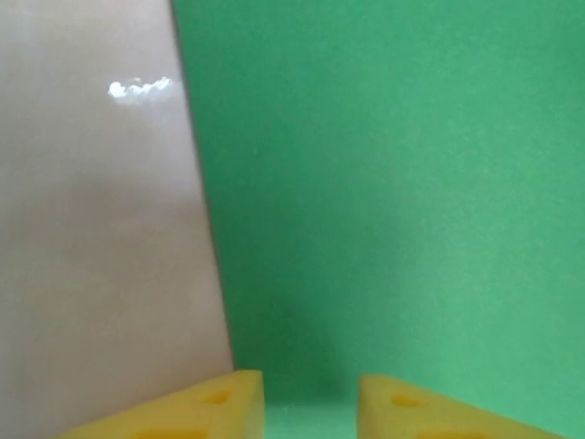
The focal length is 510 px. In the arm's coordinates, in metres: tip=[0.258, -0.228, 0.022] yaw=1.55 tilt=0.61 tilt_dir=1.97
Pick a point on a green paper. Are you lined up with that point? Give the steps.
Green paper: at (462, 205)
Going straight down, the gripper lands at: (297, 384)
Error right in the image: about 0.035 m
Error up in the image: about 0.033 m
Image right, in the arm's axes = (cos(yaw), sin(yaw)) = (cos(1.55), sin(1.55)) = (0.021, 1.000)
Image up, in the arm's axes = (-sin(yaw), cos(yaw)) = (-1.000, 0.021)
Move = error right * image right + error up * image up = 0.035 * (0.021, 1.000) + 0.033 * (-1.000, 0.021) = (-0.032, 0.036) m
Goal = tip + move = (0.258, -0.228) + (-0.032, 0.036) = (0.226, -0.192) m
Length of the move = sqrt((-0.032)^2 + 0.036^2) = 0.048 m
Lined up (within 0.02 m)? 0.048 >= 0.02, so no
